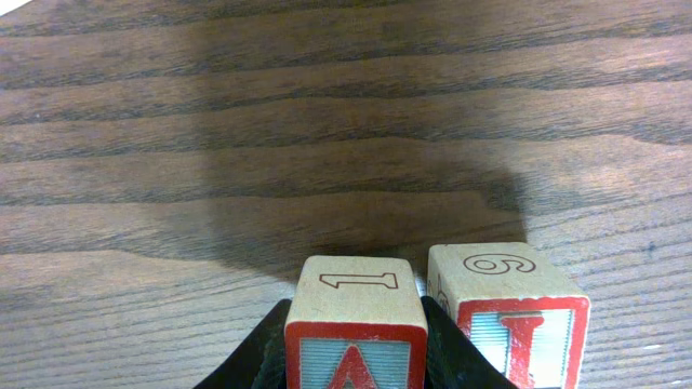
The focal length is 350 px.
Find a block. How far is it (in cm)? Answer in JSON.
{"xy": [357, 325], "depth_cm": 7.1}
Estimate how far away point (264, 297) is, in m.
0.110
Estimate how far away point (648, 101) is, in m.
0.094
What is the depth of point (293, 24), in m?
0.089
